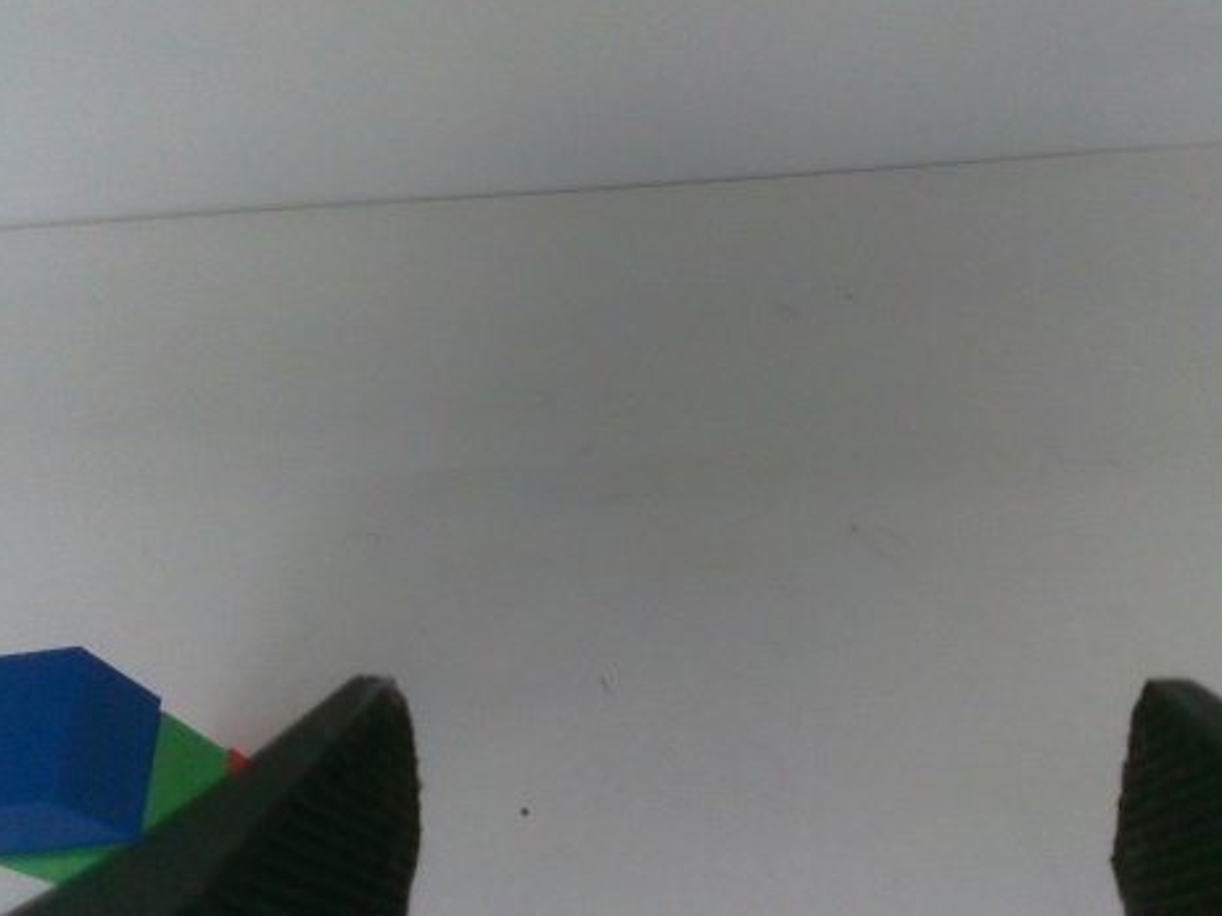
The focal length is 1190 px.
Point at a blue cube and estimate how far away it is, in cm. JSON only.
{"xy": [27, 748], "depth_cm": 36.6}
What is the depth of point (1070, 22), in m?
0.581
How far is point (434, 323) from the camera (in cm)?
64.5
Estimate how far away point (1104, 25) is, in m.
0.582
